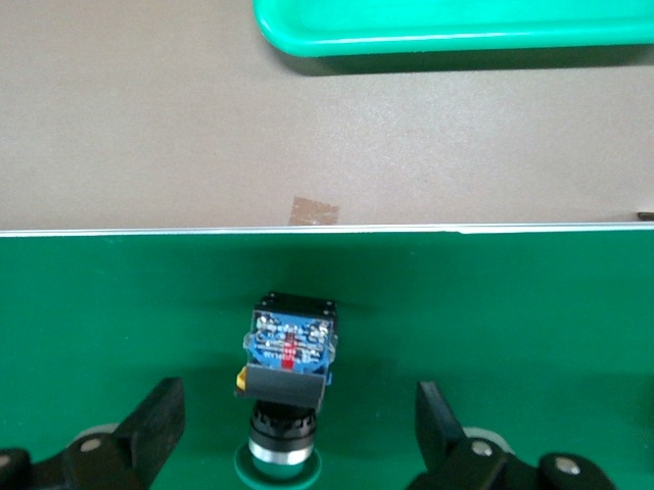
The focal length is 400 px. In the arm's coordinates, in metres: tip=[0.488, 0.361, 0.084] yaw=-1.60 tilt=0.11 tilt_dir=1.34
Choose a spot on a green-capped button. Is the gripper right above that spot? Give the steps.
Green-capped button: at (287, 393)
Where the gripper would land: (303, 390)
Gap right in the picture ≈ -0.003 m
Gap up in the picture ≈ 0.005 m
Picture right, in the arm's axes = (cos(yaw), sin(yaw)) = (cos(-1.60), sin(-1.60)) = (-0.029, -1.000)
Picture up, in the arm's axes = (-sin(yaw), cos(yaw)) = (1.000, -0.029)
Move = gap right × picture right + gap up × picture up = -0.003 × (-0.029, -1.000) + 0.005 × (1.000, -0.029) = (0.005, 0.003) m
New position = tip + move = (0.488, 0.361) + (0.005, 0.003) = (0.493, 0.364) m
Distance to move = √(0.005² + 0.003²) = 0.006 m
Lined up (within 0.02 m)? 0.006 < 0.02, so yes
